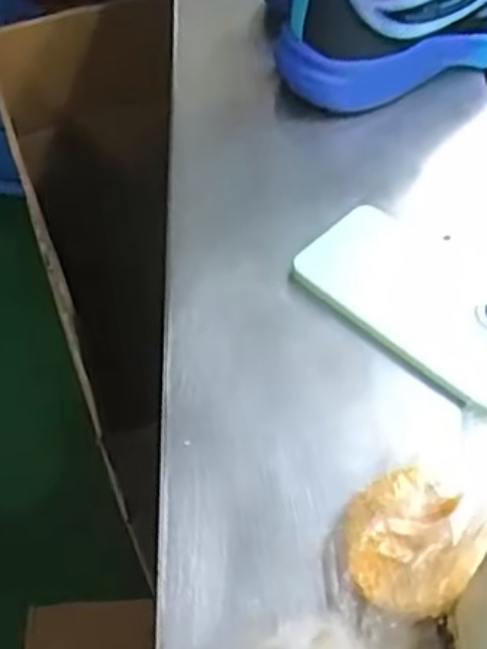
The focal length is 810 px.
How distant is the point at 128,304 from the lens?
1.363 m

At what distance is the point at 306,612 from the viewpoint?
38.5 cm

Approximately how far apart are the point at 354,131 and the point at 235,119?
0.089 m

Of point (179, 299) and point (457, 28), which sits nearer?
point (179, 299)

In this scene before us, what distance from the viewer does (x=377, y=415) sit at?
455 millimetres

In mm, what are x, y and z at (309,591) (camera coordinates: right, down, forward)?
(33, 134, 392)

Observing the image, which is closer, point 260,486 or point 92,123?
point 260,486

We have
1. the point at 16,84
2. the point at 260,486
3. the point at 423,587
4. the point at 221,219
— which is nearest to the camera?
the point at 423,587

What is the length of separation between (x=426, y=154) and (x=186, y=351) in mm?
259

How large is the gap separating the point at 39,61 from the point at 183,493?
2.564 ft

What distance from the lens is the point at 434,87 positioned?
624 millimetres

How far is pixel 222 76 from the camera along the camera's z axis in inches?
27.66

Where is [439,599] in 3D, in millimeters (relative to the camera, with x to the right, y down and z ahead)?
(92, 129, 364)

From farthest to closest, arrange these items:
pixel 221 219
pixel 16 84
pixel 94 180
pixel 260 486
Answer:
1. pixel 94 180
2. pixel 16 84
3. pixel 221 219
4. pixel 260 486

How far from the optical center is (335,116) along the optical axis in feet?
1.989

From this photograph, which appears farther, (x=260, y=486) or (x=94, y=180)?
(x=94, y=180)

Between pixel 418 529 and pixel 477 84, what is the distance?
0.386 metres

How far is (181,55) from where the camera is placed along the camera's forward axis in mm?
711

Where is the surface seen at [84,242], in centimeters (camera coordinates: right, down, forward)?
(-24.7, -12.5, 129.9)

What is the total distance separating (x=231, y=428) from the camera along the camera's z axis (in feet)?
1.504

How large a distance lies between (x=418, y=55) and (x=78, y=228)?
2.562 feet

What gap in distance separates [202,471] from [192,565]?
2.14 inches

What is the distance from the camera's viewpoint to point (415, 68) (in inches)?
23.83
